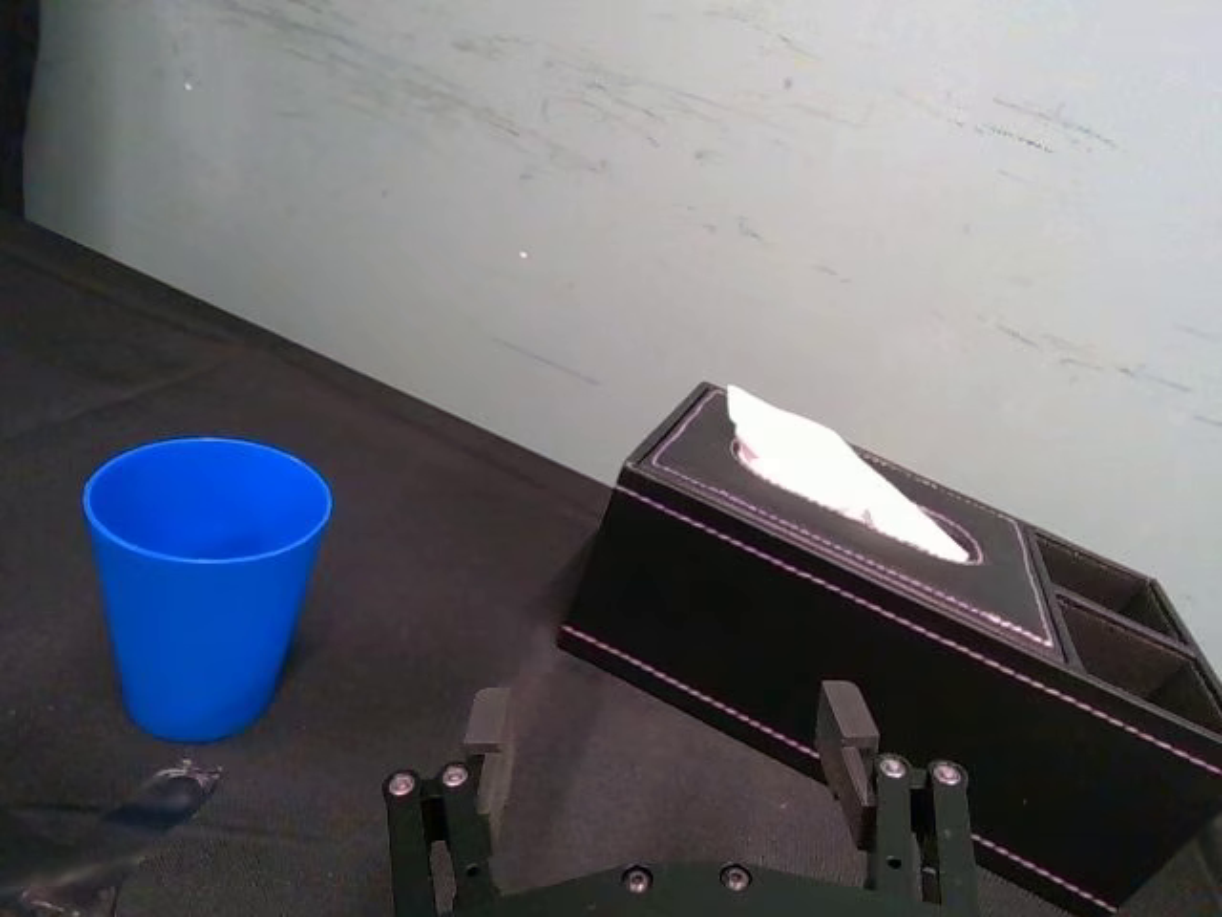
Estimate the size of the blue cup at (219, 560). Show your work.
Actual span ~ 9.4 cm
Opposite edges: (194, 438), (252, 721)
Span in pixels = sqrt((252 - 194)**2 + (721 - 438)**2) = 289 px
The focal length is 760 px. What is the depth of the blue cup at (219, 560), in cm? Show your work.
Depth = focal length * actual span / span in pixels = 760 * 9.4 / 289 = 24.7 cm
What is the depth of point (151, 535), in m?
0.236
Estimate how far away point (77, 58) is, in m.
0.783
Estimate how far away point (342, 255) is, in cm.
75.8
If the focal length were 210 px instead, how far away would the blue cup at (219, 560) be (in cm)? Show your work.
Depth = focal length * actual span / span in pixels = 210 * 9.4 / 289 = 6.8 cm
